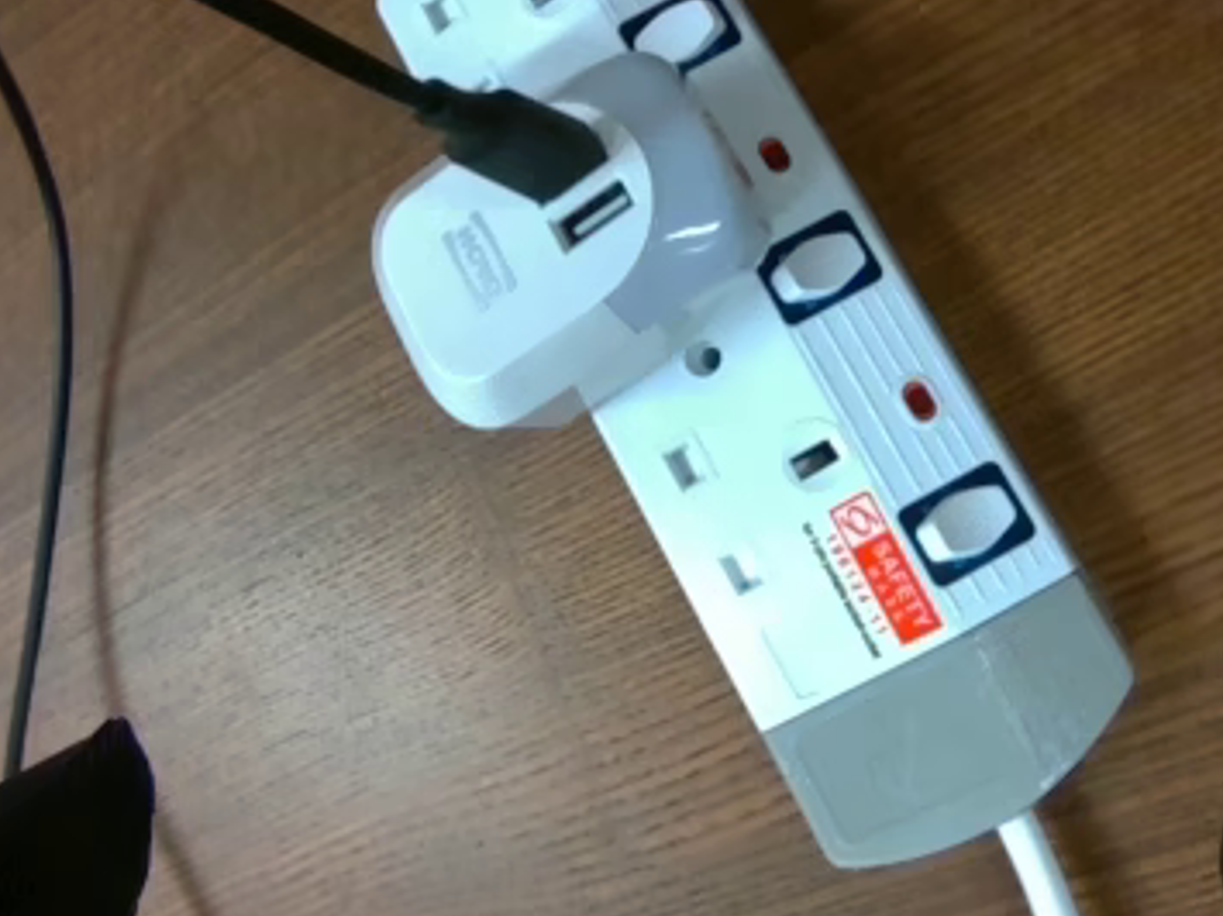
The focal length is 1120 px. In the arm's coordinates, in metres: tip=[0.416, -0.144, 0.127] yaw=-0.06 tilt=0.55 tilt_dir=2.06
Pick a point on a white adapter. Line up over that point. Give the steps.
White adapter: pixel (546, 270)
Where the gripper would land: (881, 597)
Gap right in the image ≈ -0.052 m
Gap up in the image ≈ 0.057 m
Image right, in the arm's axes = (cos(yaw), sin(yaw)) = (cos(-0.06), sin(-0.06)) = (0.998, -0.060)
Image up, in the arm's axes = (-sin(yaw), cos(yaw)) = (0.060, 0.998)
Move = gap right × image right + gap up × image up = -0.052 × (0.998, -0.060) + 0.057 × (0.060, 0.998) = (-0.048, 0.060) m
Goal = tip + move = (0.416, -0.144) + (-0.048, 0.060) = (0.368, -0.084) m
Length of the move = √((-0.048)² + 0.060²) = 0.077 m
Lined up already (within 0.02 m)? 0.077 ≥ 0.02, so no
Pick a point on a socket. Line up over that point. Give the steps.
Socket: pixel (769, 359)
Where the gripper would land: (881, 597)
Gap right in the image ≈ -0.021 m
Gap up in the image ≈ 0.043 m
Image right, in the arm's axes = (cos(yaw), sin(yaw)) = (cos(-0.06), sin(-0.06)) = (0.998, -0.060)
Image up, in the arm's axes = (-sin(yaw), cos(yaw)) = (0.060, 0.998)
Move = gap right × image right + gap up × image up = -0.021 × (0.998, -0.060) + 0.043 × (0.060, 0.998) = (-0.018, 0.044) m
Goal = tip + move = (0.416, -0.144) + (-0.018, 0.044) = (0.398, -0.100) m
Length of the move = √((-0.018)² + 0.044²) = 0.048 m
Lined up already (within 0.02 m)? 0.048 ≥ 0.02, so no
